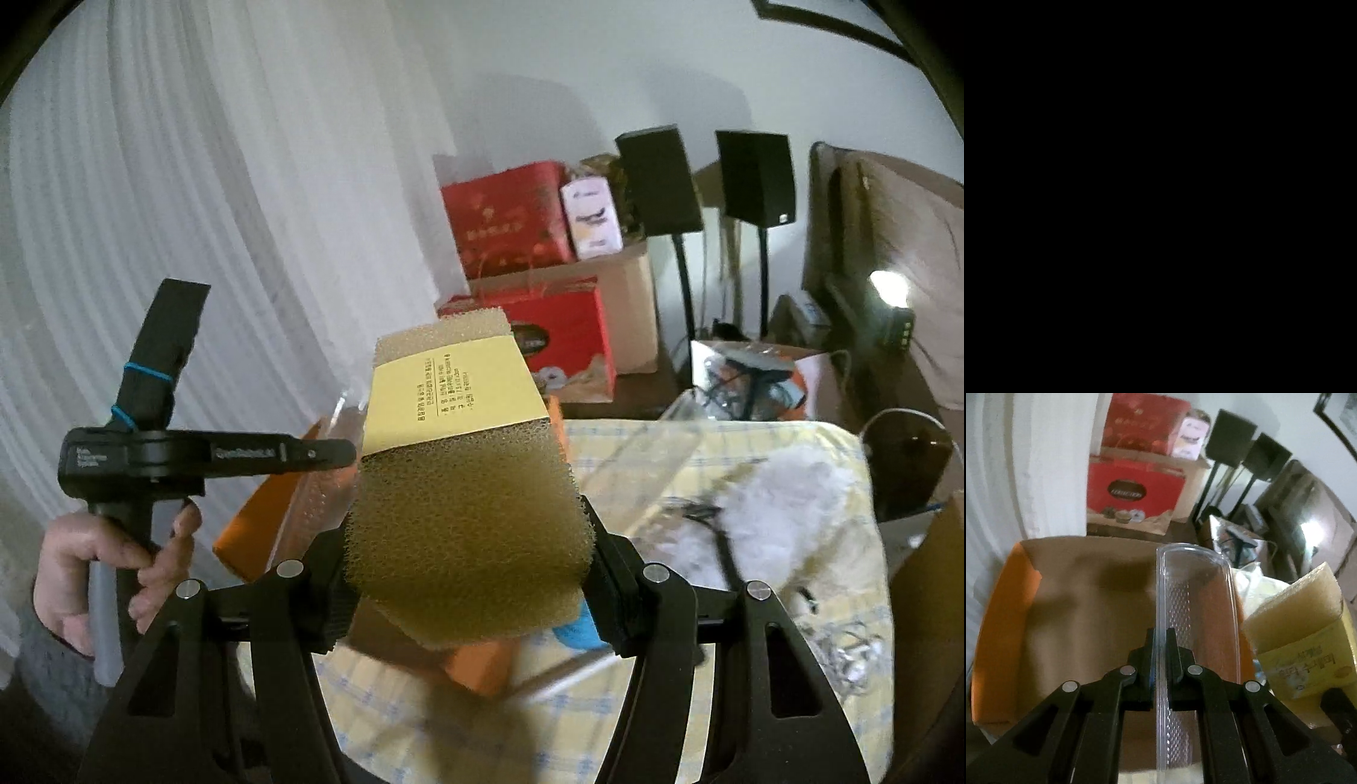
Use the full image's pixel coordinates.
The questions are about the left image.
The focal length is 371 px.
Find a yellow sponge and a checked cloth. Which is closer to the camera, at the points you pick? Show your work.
Yellow sponge: at (465, 513), depth ≈ 8.6 cm
Checked cloth: at (711, 440), depth ≈ 32.6 cm
Depths: 8.6 < 32.6
Closer: yellow sponge
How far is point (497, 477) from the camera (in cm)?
9.3
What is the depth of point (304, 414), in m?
0.516
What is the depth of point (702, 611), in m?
0.060
